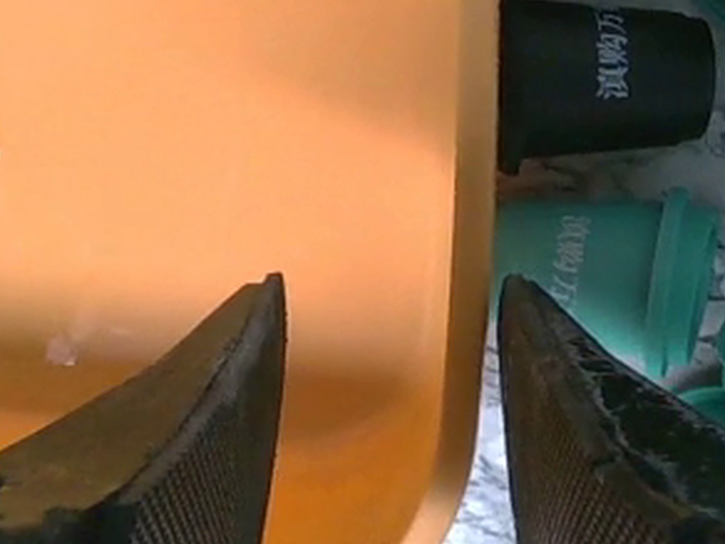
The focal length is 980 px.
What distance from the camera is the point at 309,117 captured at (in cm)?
20.8

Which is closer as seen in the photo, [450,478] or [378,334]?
[450,478]

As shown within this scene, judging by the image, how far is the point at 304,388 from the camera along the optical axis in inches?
8.57

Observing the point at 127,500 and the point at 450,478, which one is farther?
the point at 450,478

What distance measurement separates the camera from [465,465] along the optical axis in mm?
156

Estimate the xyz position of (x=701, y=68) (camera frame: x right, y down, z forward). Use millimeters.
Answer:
(61, -37, 172)

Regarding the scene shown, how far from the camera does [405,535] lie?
6.22 inches

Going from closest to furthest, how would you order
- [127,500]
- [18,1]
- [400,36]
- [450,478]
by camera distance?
[127,500]
[450,478]
[400,36]
[18,1]

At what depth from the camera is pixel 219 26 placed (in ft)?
0.685

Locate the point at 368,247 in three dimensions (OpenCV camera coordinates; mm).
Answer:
(1, -6, 208)

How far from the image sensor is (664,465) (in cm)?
8.0

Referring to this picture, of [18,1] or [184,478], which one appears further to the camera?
[18,1]

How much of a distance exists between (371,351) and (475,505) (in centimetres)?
4.3

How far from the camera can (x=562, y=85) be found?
172 mm

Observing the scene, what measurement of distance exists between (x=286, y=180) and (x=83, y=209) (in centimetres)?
5.0

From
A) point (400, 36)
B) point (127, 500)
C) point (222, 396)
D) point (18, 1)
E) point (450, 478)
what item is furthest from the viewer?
point (18, 1)

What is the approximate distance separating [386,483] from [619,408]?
102 millimetres

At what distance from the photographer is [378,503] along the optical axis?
0.184 metres

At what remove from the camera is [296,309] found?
8.51 inches

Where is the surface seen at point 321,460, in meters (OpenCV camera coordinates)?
(-0.009, 0.040, 0.214)

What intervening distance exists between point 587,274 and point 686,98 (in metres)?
0.037

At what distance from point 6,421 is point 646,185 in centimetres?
15.9
